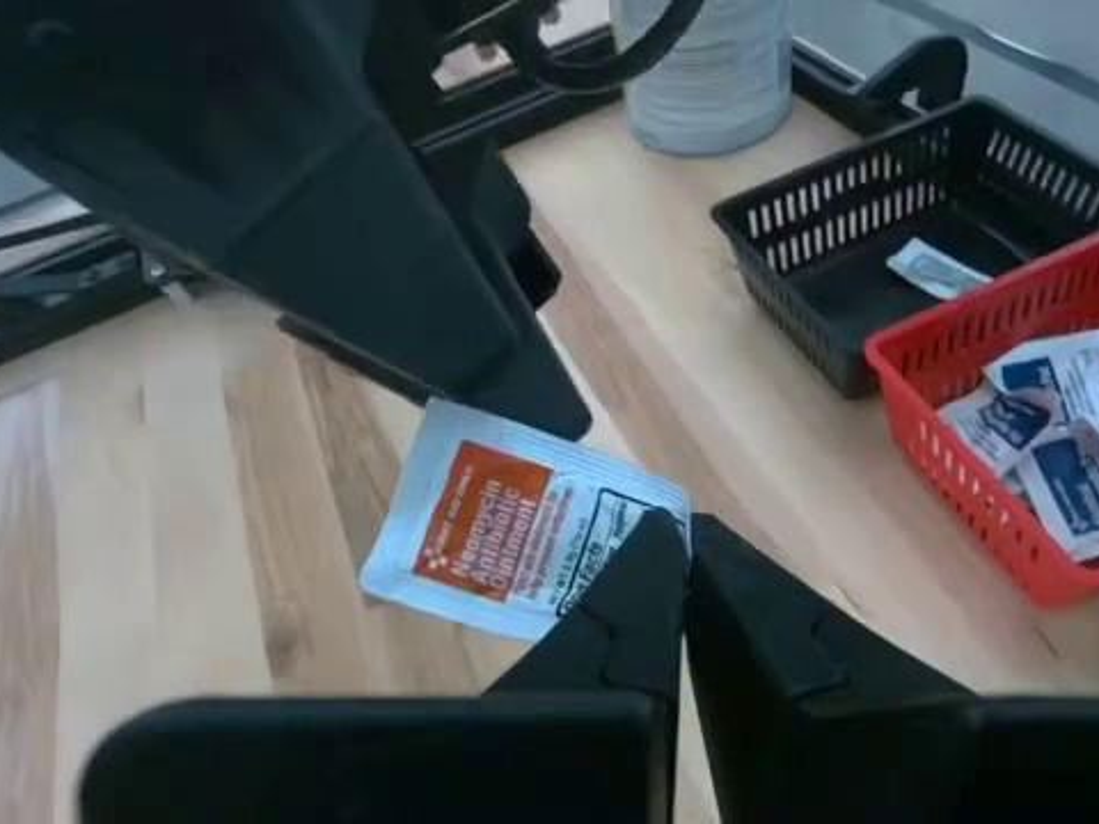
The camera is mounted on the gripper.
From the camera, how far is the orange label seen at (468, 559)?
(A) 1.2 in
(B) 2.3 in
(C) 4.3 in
C
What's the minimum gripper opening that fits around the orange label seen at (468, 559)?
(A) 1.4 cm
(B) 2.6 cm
A
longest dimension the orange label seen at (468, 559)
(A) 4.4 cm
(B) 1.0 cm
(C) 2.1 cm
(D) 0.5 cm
C
